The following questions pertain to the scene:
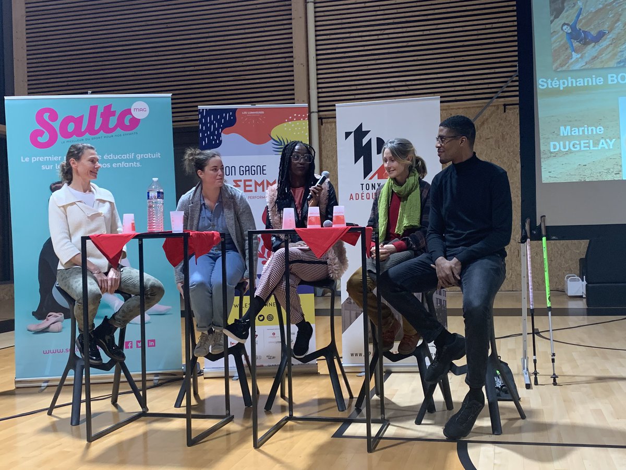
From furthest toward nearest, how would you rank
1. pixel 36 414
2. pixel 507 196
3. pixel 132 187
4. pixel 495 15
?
pixel 495 15, pixel 132 187, pixel 36 414, pixel 507 196

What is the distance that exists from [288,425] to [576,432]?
1355mm

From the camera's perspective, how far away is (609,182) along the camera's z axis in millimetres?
3586

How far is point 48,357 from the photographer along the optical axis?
3941 mm

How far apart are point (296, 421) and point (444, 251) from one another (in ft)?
3.80

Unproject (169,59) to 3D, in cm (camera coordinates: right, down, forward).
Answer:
(-204, -249, 816)

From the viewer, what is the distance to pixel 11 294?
8.47 metres

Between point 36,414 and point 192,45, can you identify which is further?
point 192,45

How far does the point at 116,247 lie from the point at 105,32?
21.6 ft

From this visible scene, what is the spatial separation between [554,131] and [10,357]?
4706 millimetres

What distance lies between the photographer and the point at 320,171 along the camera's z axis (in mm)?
8211

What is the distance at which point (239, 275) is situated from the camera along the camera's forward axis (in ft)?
10.8

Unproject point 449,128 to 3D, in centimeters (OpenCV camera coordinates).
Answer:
(68, -53, 288)

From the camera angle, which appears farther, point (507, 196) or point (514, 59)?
point (514, 59)

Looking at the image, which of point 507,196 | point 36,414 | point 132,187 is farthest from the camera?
point 132,187

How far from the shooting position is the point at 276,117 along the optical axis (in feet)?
13.5

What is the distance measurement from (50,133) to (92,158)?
27.0 inches

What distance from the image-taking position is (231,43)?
806 centimetres

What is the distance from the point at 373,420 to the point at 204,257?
1318 millimetres

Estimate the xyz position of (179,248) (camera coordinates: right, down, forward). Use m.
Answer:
(-0.71, 0.07, 3.04)

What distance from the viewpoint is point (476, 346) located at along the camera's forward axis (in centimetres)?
253

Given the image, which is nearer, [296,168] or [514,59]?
[296,168]

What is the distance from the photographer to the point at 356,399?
3418 millimetres
